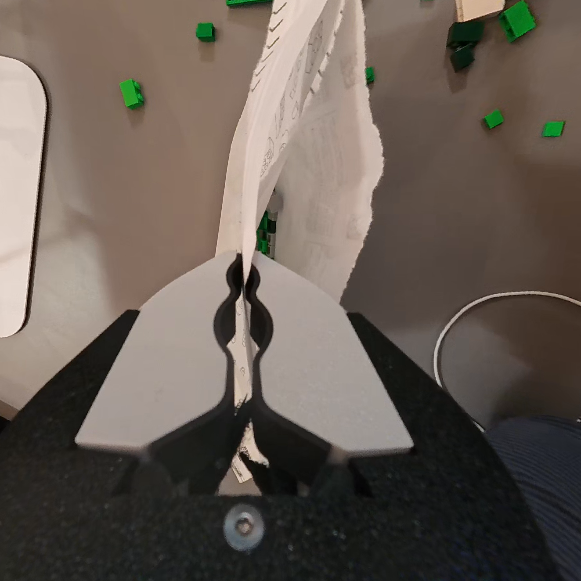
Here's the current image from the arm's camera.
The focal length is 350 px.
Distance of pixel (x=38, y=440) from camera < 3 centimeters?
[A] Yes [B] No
[B]
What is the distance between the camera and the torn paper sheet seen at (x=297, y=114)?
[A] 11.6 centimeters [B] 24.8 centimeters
[A]
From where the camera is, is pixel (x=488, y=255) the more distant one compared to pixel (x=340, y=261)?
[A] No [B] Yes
[B]
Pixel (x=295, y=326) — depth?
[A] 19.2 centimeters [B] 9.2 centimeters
[B]
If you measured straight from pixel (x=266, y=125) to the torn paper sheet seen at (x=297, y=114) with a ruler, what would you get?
1.4 centimeters
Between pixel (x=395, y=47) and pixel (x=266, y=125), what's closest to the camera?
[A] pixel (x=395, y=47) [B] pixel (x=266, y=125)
[B]
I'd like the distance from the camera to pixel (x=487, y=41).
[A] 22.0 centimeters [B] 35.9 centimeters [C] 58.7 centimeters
[A]
